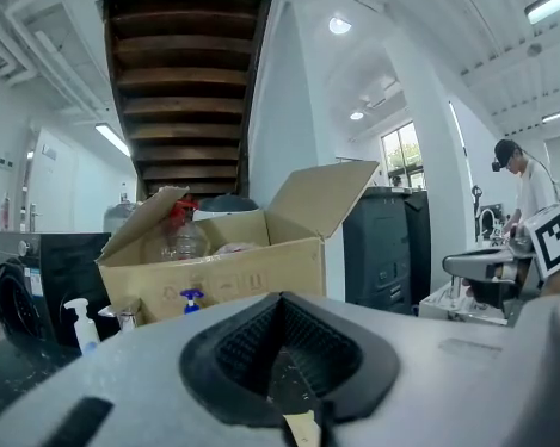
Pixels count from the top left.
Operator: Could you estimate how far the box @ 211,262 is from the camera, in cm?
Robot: 34.6 centimeters
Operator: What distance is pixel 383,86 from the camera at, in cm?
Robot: 337.4 centimeters
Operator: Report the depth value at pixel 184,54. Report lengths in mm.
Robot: 963 millimeters
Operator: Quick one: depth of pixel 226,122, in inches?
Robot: 64.4 inches
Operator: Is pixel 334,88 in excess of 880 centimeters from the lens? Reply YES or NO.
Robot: NO
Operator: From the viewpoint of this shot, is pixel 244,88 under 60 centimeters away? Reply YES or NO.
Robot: NO
